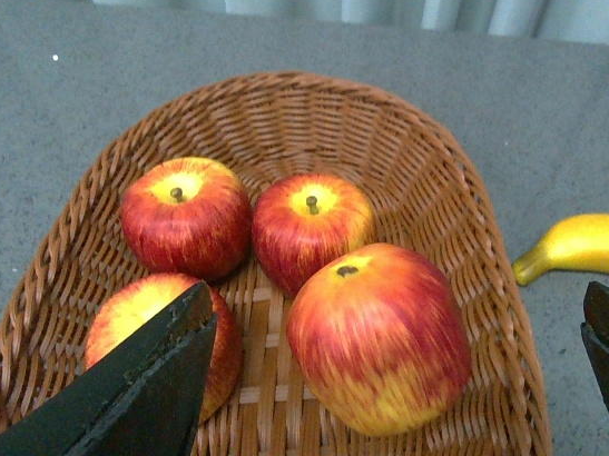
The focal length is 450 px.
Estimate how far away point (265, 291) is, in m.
0.28
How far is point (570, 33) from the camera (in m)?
0.55
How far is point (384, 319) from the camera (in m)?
0.15
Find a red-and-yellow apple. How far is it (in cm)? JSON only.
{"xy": [379, 342], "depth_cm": 15.1}
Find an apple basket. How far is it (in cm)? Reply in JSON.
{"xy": [273, 125], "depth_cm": 34.2}
